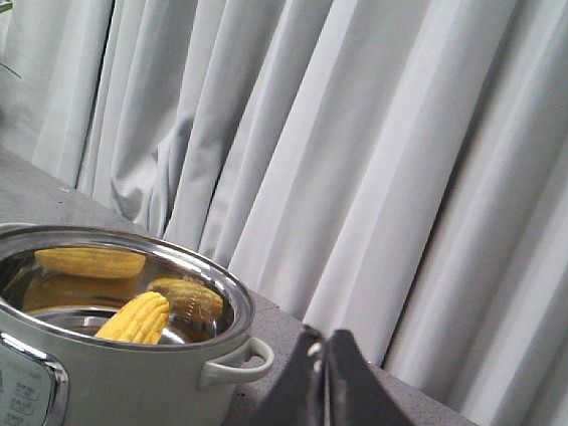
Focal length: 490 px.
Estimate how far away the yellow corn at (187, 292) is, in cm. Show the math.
Actual span ≈ 4.1 cm
Edge pixels: (177, 314), (193, 281)
Apparent span = √((193 - 177)² + (314 - 281)²) = 37 px
Distance = focal length · actual span / apparent span = 490 · 4.1 / 37 = 54.3 cm
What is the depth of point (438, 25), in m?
0.688
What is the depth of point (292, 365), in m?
0.096
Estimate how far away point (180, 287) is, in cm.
54.9
